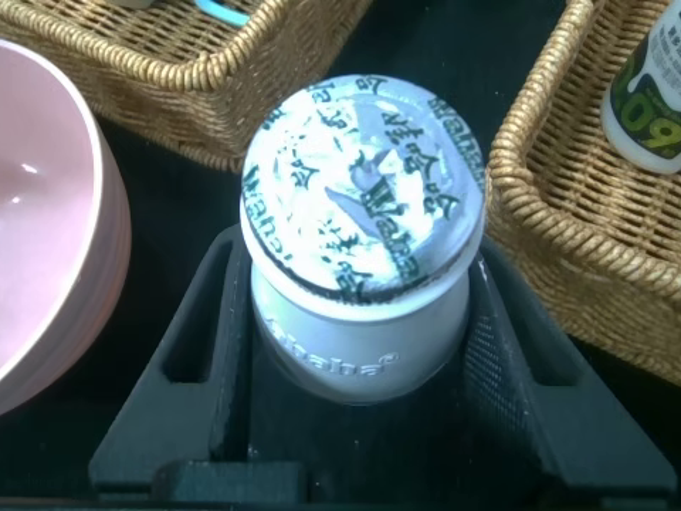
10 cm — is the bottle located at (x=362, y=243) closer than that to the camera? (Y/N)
Y
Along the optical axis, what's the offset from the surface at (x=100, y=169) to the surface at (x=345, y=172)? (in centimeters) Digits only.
-6.8
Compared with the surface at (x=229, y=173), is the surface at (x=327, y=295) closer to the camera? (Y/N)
Y
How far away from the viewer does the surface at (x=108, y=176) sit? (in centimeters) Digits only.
14.7
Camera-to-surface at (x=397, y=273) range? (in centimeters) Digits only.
7.1
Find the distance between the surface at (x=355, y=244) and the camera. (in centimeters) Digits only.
7.1
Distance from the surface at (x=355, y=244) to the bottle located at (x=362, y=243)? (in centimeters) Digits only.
0.1
